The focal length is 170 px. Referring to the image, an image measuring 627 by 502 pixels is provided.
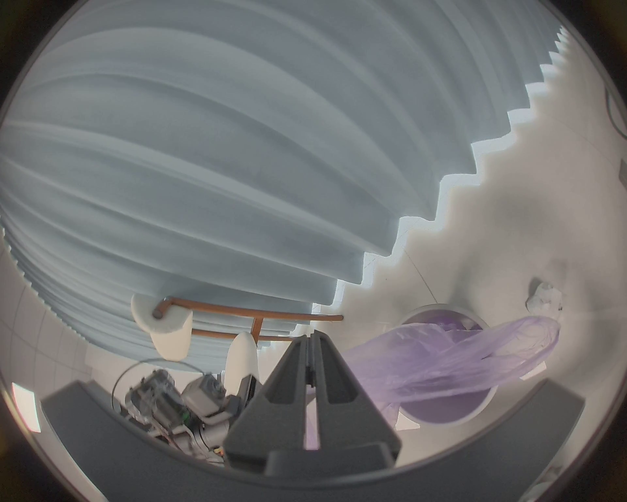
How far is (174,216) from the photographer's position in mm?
329

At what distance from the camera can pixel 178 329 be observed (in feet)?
1.082

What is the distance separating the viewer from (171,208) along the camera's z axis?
325 millimetres
